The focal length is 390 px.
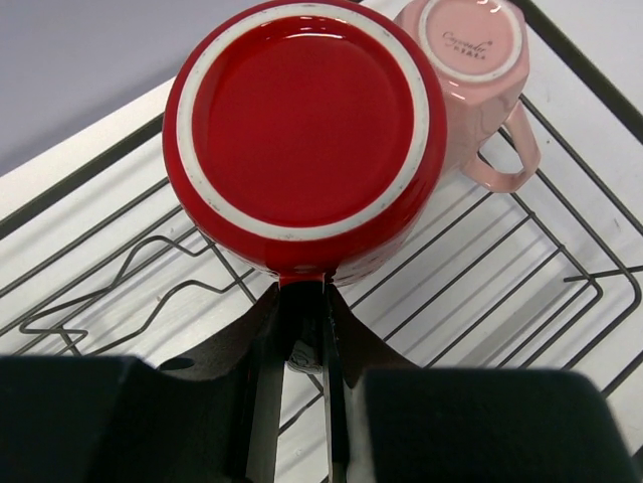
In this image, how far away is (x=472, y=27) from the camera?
17.6 centimetres

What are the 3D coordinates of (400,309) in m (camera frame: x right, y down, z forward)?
(0.058, 0.047, 0.282)

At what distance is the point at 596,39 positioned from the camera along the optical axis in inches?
13.22

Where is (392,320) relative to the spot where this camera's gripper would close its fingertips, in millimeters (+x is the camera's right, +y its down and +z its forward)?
(57, 37, 131)

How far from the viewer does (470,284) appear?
287 millimetres

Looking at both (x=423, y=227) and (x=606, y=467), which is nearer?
(x=606, y=467)

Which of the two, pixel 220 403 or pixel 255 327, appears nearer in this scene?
pixel 220 403

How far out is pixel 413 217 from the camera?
4.40 inches

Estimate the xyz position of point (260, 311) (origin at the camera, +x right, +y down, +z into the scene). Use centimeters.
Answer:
(-1.7, 1.9, 11.1)

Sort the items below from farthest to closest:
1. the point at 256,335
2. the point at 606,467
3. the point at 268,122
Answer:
1. the point at 268,122
2. the point at 256,335
3. the point at 606,467

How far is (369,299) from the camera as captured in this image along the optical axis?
283mm

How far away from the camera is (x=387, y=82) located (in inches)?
4.36

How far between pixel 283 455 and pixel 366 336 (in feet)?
0.102

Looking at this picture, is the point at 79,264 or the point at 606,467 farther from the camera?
the point at 79,264

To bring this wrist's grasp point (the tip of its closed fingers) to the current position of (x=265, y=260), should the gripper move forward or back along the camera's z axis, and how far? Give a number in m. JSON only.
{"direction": "back", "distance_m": 0.040}

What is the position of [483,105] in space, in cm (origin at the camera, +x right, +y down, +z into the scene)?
(7.5, -6.3, 17.8)

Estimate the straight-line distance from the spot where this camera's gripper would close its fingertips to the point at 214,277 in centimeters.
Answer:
15.1

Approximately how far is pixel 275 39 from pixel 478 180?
0.186 metres

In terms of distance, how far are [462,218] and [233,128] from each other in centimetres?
22.6

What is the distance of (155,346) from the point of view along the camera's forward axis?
273 mm

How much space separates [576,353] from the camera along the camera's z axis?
11.13 inches

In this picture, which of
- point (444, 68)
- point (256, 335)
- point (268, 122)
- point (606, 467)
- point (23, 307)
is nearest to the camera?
point (606, 467)

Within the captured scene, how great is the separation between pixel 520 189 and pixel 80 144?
341 mm

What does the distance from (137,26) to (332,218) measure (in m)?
0.239

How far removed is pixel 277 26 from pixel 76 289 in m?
0.247

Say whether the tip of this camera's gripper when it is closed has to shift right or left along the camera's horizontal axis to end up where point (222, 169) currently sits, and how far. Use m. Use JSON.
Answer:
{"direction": "left", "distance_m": 0.022}

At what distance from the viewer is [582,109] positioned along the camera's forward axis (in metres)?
0.322
